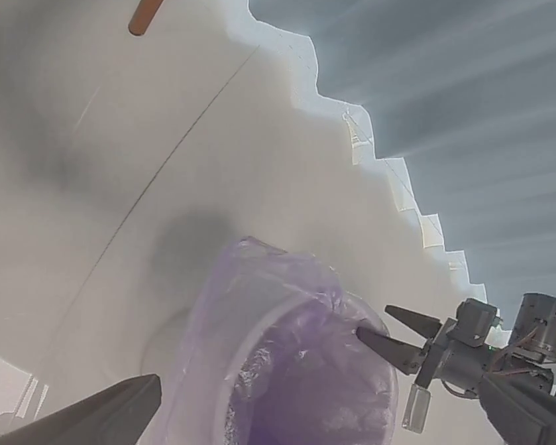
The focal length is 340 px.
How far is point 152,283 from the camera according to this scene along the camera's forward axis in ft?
1.46

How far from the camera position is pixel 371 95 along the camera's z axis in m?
0.71

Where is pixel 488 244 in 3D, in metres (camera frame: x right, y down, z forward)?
(0.595, 0.065, 0.869)

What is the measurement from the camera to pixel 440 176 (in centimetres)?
80.5

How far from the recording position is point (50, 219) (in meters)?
0.37

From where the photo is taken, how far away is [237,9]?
60.7 centimetres

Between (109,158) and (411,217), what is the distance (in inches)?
30.32

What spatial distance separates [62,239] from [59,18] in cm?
30.3

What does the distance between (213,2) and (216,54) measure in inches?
4.54

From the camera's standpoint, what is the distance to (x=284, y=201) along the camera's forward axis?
617 mm

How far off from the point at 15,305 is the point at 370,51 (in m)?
0.66

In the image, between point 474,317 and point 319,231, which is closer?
point 474,317

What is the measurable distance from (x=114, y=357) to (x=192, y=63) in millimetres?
449

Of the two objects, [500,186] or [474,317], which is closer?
[474,317]

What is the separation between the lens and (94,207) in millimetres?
410

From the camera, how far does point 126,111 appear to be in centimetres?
45.1

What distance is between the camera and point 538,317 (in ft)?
0.94

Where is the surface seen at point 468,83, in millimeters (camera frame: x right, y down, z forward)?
(379, -281, 597)

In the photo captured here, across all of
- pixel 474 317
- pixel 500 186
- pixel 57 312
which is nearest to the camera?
pixel 474 317

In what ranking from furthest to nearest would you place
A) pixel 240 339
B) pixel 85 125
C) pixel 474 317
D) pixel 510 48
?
pixel 510 48 > pixel 85 125 > pixel 474 317 > pixel 240 339

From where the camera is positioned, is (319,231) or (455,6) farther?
(319,231)

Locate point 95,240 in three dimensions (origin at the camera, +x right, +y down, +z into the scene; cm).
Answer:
(-22.7, 2.3, 40.6)

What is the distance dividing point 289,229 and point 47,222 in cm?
38.1
